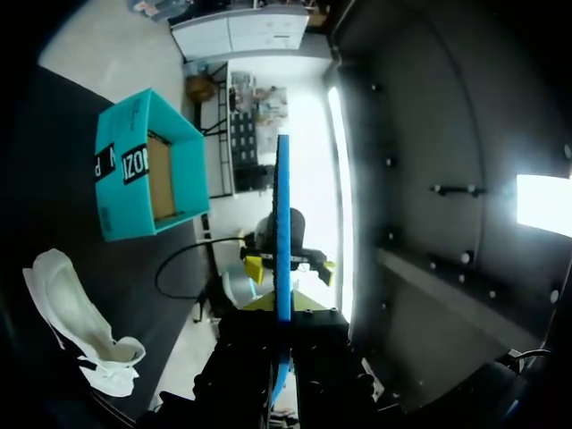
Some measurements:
Would you say point (377, 191) is behind point (162, 81), depth-wise, from the camera's view? (yes/no) Yes.
camera to point (253, 222) longer than camera to point (199, 306)? (yes/no) Yes.
Would you say point (138, 212) lies more than 10 centimetres from where the camera is? (yes/no) Yes.
I want to know how far point (289, 112) is from the camera. Use cm. Approximately 300 centimetres.
So how far is point (138, 212) from point (199, 306) in cm? About 235 centimetres apart.
depth from camera for point (433, 183)
Use cm. Somewhere near 191 centimetres.
Estimate the real-world distance between point (377, 191) and point (253, 222). Use cm. The distance is about 224 centimetres.
